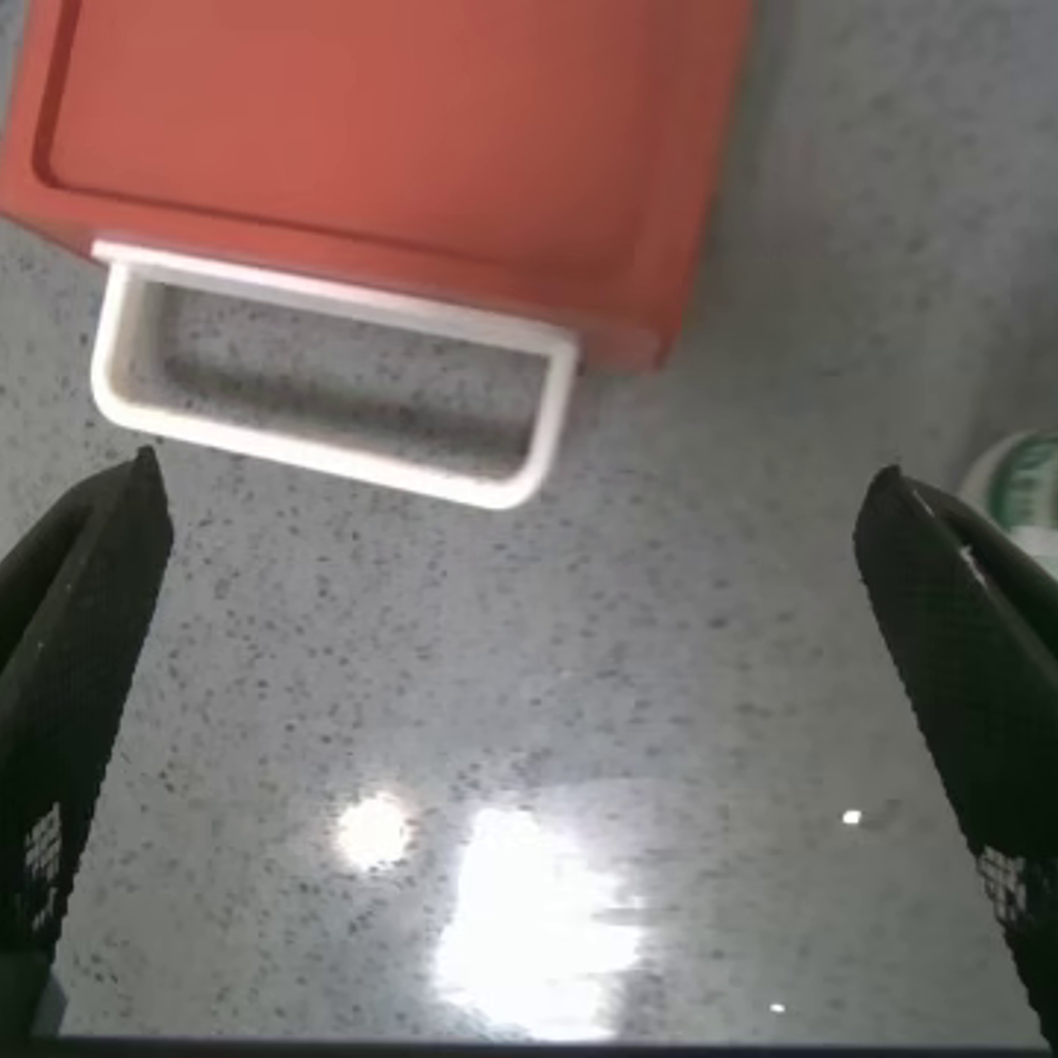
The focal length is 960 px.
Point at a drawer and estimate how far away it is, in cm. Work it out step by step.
Pixel: (389, 133)
Edge pixels: (24, 46), (712, 188)
Size in the image = √((712 - 24)² + (188 - 46)²) = 703 px
Real size ≈ 19.4 cm
Depth = focal length · real size / size in the image = 960 · 19.4 / 703 = 26.5 cm
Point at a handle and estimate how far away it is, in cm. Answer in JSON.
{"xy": [336, 456], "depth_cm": 28.5}
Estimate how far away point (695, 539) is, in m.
0.311
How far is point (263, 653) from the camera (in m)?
0.336
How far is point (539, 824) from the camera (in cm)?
32.0
